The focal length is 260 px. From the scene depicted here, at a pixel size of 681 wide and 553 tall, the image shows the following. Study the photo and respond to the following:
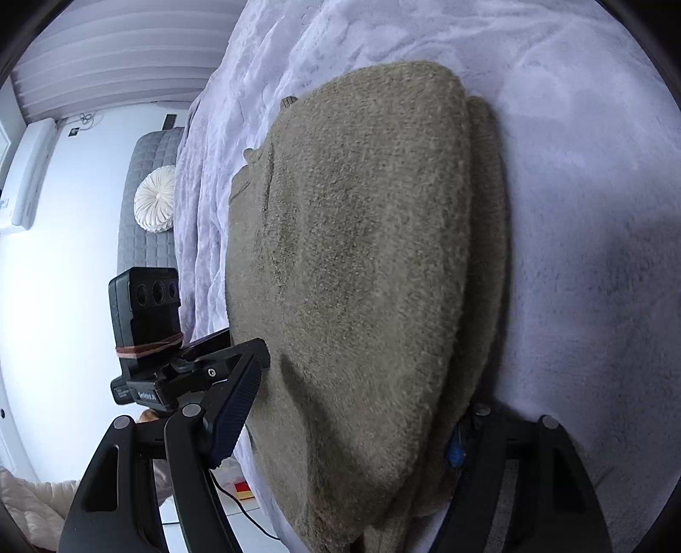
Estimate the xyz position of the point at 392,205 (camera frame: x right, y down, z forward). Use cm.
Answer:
(1.6, -2.2, 6.6)

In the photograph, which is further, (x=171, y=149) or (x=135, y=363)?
(x=171, y=149)

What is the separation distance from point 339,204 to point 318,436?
8.9cm

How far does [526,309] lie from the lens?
2.24 inches

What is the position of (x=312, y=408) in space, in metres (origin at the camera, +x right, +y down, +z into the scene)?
(-0.009, 0.049, 0.101)

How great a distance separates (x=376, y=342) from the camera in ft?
0.25

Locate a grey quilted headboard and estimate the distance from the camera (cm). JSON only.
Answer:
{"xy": [145, 249], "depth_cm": 114.6}

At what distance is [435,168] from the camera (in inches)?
2.15

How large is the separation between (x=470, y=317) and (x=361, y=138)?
0.06 m

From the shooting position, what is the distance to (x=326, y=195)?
86mm

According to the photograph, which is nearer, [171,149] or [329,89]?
[329,89]

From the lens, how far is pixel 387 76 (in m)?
0.06

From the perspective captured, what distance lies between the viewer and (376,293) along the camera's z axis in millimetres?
74

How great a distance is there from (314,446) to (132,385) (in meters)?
0.16

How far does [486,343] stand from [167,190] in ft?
4.70

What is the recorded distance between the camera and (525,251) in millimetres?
56

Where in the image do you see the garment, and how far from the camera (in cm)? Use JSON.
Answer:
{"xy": [361, 255], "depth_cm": 7.7}

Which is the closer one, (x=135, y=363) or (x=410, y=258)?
(x=410, y=258)

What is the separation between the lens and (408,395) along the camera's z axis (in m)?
0.06
